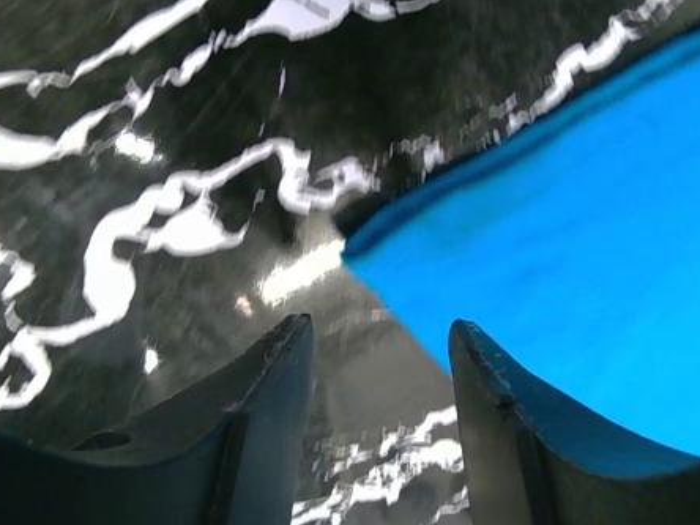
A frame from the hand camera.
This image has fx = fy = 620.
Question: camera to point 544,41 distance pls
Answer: Point 544,41 lies at roughly 13.0 cm from the camera.

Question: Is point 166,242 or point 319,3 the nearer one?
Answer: Between point 166,242 and point 319,3, the one that comes first in depth is point 319,3.

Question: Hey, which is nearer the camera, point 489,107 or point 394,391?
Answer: Between point 489,107 and point 394,391, the lens is nearest to point 489,107.

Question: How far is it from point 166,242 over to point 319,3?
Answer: The real-world distance between point 166,242 and point 319,3 is approximately 6.7 cm.

